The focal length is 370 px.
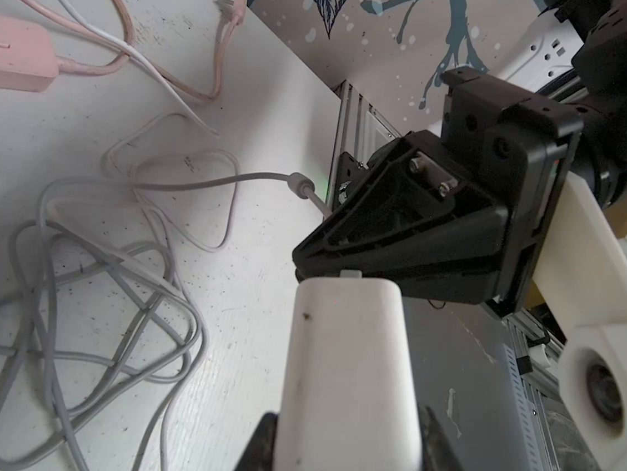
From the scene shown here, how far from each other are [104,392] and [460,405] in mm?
454

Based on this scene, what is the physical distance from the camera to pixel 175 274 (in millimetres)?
327

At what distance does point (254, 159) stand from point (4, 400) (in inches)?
12.11

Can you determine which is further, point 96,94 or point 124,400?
point 96,94

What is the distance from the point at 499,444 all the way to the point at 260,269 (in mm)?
451

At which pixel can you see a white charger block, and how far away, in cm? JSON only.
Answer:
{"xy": [347, 350], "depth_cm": 9.0}

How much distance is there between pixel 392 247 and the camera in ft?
0.46

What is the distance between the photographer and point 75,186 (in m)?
0.30

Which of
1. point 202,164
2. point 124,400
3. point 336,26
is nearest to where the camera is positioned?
point 124,400

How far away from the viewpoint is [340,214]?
16.2 cm

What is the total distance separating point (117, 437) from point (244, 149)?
300 millimetres

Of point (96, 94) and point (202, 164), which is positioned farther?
point (202, 164)

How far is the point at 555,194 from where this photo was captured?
5.41 inches

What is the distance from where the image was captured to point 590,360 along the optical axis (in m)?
0.11

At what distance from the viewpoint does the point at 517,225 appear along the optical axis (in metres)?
0.14

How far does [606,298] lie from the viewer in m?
0.11

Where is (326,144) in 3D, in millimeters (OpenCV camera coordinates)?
(22, -138, 595)

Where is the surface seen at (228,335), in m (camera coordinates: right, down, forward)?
(-0.074, 0.081, 0.342)
